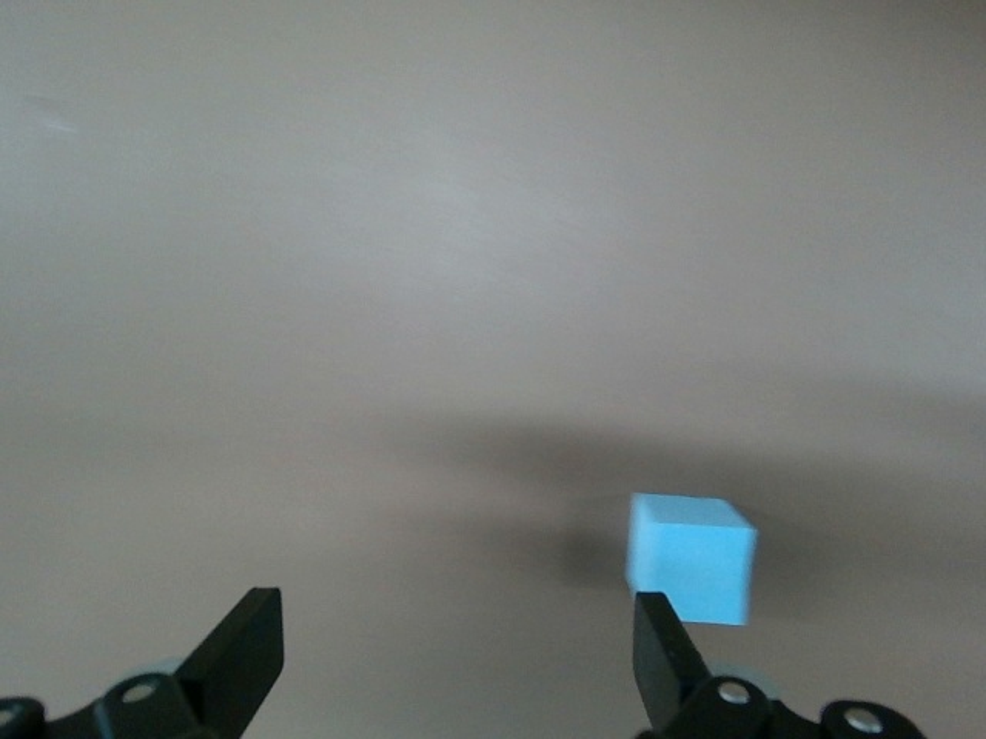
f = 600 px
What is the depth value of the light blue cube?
Roughly 341 mm.

